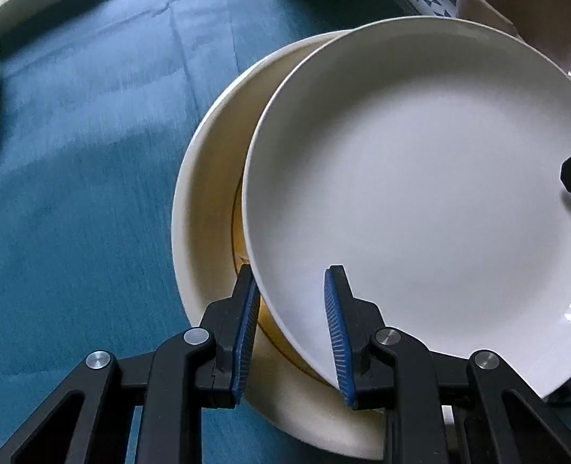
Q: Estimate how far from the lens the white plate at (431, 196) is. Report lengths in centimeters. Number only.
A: 13.2
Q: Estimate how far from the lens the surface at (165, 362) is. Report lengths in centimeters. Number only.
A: 7.0
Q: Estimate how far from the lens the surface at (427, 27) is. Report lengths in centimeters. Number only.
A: 12.6
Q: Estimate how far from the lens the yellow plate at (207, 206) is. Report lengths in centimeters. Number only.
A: 12.4
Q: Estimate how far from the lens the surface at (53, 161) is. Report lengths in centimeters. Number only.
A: 16.1
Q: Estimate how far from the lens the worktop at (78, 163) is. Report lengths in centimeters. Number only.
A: 16.1
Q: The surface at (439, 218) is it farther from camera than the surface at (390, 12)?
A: nope
